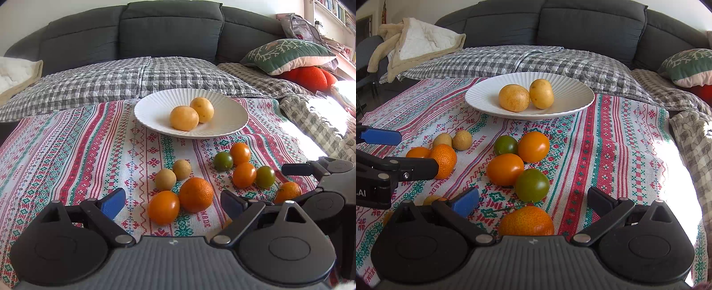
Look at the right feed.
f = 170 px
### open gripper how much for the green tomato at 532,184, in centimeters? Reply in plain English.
I'd put it at 3.0 cm.

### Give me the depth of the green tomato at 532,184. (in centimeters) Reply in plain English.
Maybe 13.4 cm.

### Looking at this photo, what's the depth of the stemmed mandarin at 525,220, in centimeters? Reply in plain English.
Depth: 9.6 cm.

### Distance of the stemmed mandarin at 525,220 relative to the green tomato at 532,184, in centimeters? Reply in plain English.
~4.1 cm

